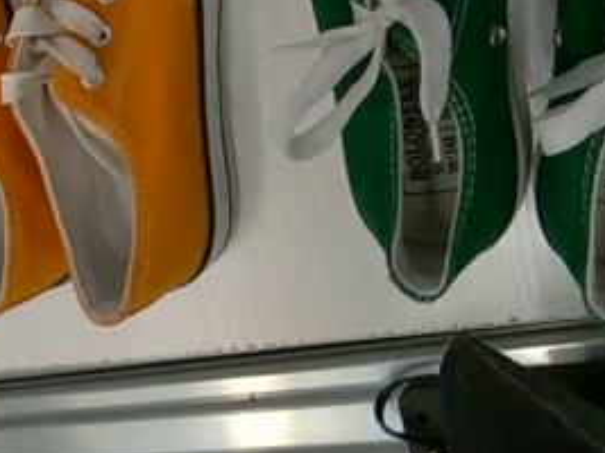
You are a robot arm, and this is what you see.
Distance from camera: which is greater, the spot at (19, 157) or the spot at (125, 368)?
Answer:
The spot at (125, 368).
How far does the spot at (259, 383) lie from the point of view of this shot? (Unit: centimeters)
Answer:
42.6 centimeters.
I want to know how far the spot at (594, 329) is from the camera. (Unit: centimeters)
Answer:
37.1 centimeters.
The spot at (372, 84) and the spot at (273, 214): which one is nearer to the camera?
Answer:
The spot at (372, 84).
